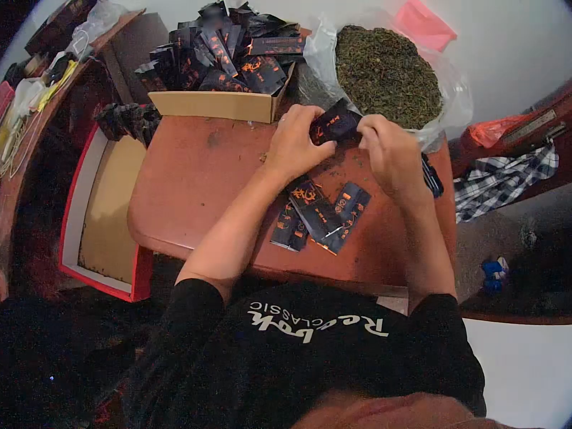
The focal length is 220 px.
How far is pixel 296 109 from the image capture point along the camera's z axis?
33.0 cm

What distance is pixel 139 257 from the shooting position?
16.43 inches

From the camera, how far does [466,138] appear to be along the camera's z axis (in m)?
0.595

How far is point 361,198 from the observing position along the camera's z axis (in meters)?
0.396

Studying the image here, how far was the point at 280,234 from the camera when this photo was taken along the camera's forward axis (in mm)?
370

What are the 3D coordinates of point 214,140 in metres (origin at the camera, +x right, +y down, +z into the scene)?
(-0.145, -0.148, 0.409)

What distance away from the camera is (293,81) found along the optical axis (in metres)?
0.426

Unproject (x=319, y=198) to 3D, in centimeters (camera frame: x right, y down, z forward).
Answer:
(6.1, -2.8, 39.0)

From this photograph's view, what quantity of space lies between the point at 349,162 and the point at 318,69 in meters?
0.198

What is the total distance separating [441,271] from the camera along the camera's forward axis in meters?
0.284

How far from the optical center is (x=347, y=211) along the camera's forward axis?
1.299 feet

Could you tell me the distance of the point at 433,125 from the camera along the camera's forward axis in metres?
0.374

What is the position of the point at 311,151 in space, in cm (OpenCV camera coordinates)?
(3.8, -9.7, 32.6)
